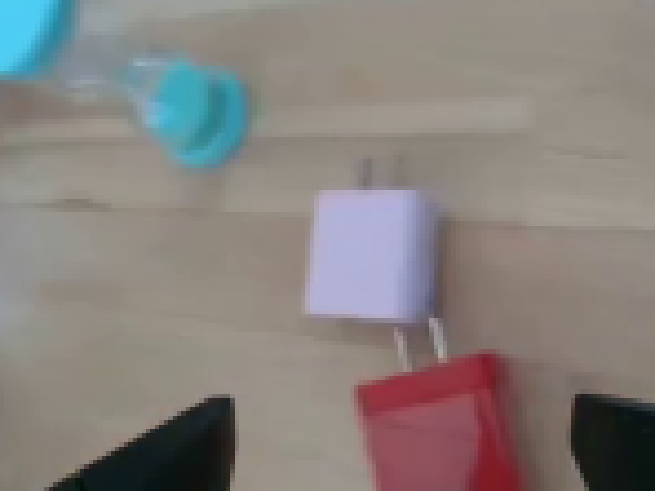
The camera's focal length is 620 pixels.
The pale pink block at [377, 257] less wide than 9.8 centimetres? Yes.
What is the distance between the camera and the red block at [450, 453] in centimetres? 18.0 centimetres.
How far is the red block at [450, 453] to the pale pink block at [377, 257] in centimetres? 6.6 centimetres.
